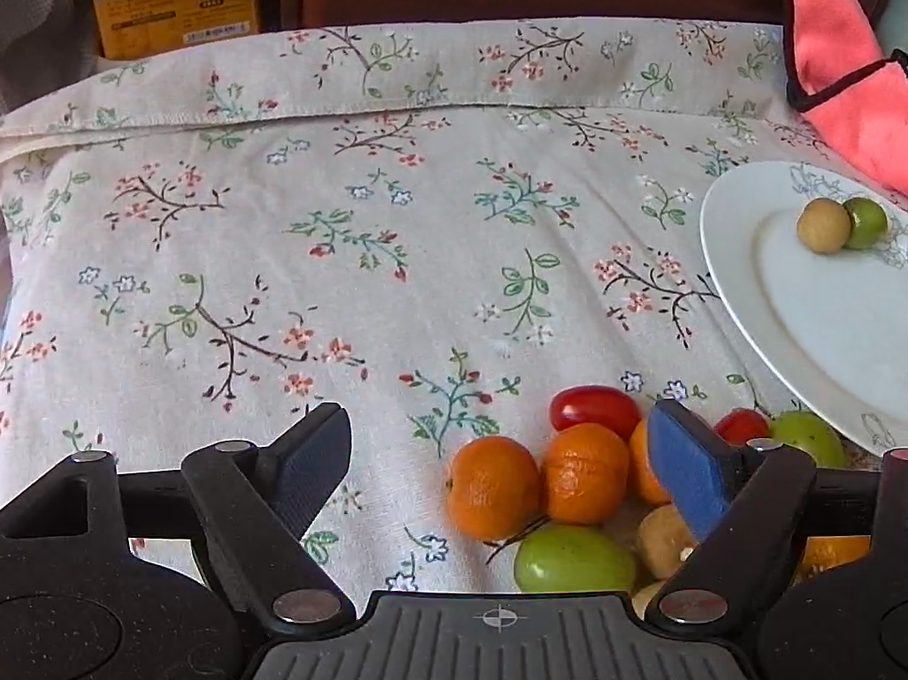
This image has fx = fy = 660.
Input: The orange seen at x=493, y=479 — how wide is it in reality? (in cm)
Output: 2.8 cm
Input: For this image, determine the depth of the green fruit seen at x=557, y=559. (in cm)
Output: 17.2 cm
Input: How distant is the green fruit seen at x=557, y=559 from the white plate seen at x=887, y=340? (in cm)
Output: 20.7 cm
